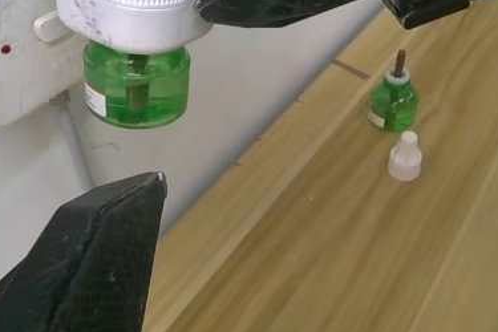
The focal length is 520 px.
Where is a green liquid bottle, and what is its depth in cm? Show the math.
Pixel: (134, 90)
Edges: (86, 83), (188, 90)
Apparent size = √((188 - 86)² + (90 - 83)²) = 102 px
True size ≈ 3.8 cm
Depth = focal length × true size / apparent size = 520 × 3.8 / 102 = 19.4 cm
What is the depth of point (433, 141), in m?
0.482
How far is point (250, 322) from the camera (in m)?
0.371
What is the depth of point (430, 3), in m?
0.195
